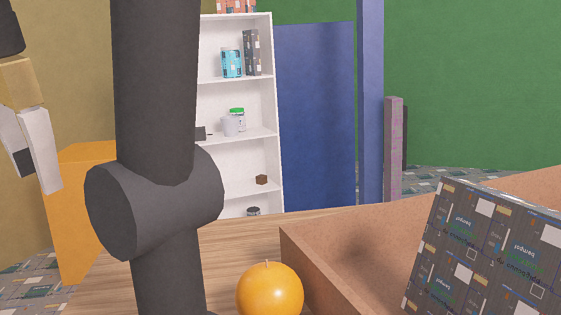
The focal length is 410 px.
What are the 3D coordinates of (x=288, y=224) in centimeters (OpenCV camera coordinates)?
(1.1, 9.7, 59.3)

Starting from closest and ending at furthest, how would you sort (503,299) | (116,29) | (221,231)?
(116,29)
(503,299)
(221,231)

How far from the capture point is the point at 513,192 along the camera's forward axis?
28.71 inches

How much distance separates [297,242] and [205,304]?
6.29 inches

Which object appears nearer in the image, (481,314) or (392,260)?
(481,314)

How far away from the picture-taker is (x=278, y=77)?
255.8 centimetres

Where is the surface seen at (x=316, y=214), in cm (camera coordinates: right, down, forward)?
(7.1, 11.2, 81.0)

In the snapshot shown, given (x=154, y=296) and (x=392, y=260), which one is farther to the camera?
(x=392, y=260)

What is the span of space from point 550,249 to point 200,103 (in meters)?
1.64

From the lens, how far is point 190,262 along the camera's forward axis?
387mm

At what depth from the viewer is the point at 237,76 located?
1.70 metres

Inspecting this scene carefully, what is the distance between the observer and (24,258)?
2426 millimetres

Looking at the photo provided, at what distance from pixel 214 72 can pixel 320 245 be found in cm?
137.3

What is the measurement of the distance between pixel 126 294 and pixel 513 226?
0.49 metres

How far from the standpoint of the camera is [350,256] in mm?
633

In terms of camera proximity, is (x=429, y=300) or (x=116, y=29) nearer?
(x=116, y=29)

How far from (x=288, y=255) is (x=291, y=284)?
0.10 metres

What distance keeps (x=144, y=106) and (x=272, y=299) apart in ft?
0.84

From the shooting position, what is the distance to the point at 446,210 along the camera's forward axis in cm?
44.3

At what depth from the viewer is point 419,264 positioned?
0.47 meters

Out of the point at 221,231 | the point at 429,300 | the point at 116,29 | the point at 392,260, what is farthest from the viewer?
the point at 221,231

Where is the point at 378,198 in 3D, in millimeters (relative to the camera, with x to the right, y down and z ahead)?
(494, 207, 2076)

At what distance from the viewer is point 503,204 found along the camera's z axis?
0.38 meters
